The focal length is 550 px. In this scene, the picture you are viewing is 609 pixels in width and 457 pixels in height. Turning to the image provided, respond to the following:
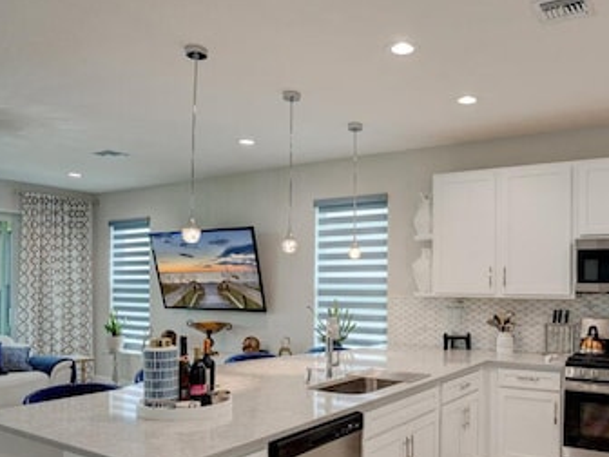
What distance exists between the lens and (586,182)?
12.9 ft

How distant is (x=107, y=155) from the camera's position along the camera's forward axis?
19.8ft

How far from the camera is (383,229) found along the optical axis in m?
5.47

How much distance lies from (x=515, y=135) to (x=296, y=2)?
2.69 metres

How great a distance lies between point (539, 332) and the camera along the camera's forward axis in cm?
438

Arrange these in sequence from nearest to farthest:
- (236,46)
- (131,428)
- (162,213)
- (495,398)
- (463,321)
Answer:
(131,428) → (236,46) → (495,398) → (463,321) → (162,213)

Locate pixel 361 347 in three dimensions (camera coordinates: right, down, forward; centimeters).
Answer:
(59, 121, 544)

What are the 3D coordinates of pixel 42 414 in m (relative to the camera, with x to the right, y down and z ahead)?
(-1.17, 0.86, 2.68)

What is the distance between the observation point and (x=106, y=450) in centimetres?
206

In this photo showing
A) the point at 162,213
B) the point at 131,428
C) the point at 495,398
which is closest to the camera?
the point at 131,428

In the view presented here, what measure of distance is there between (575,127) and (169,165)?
4.24m

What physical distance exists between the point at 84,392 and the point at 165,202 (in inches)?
169

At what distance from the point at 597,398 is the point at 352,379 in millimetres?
1723

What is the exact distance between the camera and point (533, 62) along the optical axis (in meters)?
3.11

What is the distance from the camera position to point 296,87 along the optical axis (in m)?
3.80

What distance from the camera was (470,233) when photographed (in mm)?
4515

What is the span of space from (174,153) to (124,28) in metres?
2.80

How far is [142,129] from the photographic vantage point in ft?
16.6

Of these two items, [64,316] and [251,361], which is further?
[64,316]

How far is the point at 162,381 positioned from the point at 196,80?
2046 millimetres

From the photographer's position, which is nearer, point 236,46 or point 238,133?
point 236,46

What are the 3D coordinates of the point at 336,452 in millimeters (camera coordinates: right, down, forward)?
(152, 1061, 2514)

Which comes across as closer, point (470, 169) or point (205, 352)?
point (205, 352)
